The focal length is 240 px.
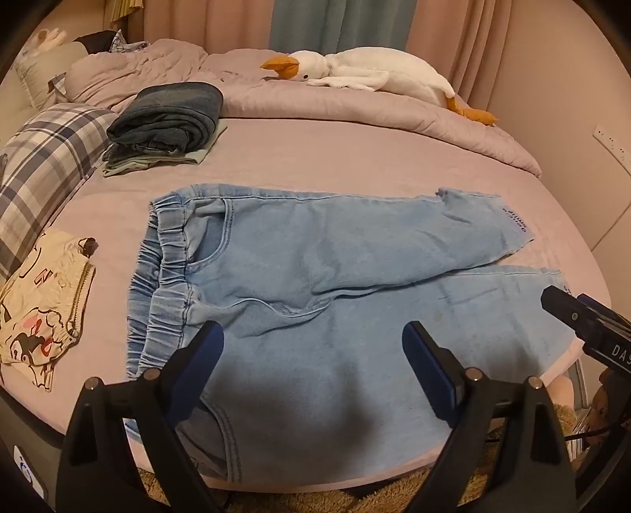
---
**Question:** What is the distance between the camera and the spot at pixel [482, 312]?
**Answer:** The spot at pixel [482, 312] has a depth from the camera of 241 millimeters.

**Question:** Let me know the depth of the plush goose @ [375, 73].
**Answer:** The distance from the camera to the plush goose @ [375, 73] comes out to 602 millimeters.

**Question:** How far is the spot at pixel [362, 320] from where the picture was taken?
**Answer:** The spot at pixel [362, 320] sits 223 millimeters from the camera.

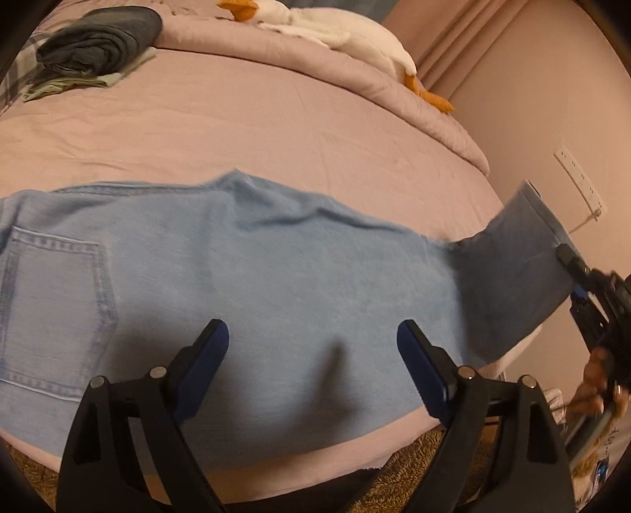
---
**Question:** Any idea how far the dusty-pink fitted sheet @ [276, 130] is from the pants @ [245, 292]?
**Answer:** The pants @ [245, 292] lie at a distance from the dusty-pink fitted sheet @ [276, 130] of about 222 millimeters.

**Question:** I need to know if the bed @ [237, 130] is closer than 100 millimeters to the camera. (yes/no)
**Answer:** no

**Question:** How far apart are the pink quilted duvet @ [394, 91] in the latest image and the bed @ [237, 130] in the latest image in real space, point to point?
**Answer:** The distance from the pink quilted duvet @ [394, 91] in the latest image to the bed @ [237, 130] in the latest image is 534 millimeters.

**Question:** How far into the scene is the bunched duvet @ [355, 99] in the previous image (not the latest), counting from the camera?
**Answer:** From the lens, the bunched duvet @ [355, 99] in the previous image (not the latest) is about 533 millimeters away.

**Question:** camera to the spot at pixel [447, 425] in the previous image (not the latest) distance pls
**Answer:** Seen from the camera, the spot at pixel [447, 425] in the previous image (not the latest) lies at a depth of 159 millimeters.

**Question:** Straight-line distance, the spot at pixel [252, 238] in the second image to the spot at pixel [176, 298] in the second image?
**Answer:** The segment joining the spot at pixel [252, 238] in the second image and the spot at pixel [176, 298] in the second image has a length of 71 millimeters.

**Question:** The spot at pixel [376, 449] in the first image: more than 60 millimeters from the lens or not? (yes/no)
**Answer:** yes

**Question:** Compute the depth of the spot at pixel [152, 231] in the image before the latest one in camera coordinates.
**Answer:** As far as I can tell, the spot at pixel [152, 231] in the image before the latest one is 191 millimeters from the camera.

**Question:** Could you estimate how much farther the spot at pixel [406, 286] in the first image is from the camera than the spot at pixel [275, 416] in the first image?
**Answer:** The additional distance from the camera to the spot at pixel [406, 286] in the first image, beyond the spot at pixel [275, 416] in the first image, is 95 millimeters.

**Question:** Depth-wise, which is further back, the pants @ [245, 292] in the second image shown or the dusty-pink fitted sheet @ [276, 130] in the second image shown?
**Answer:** Of the pants @ [245, 292] in the second image shown and the dusty-pink fitted sheet @ [276, 130] in the second image shown, the more distant from the viewpoint is the dusty-pink fitted sheet.

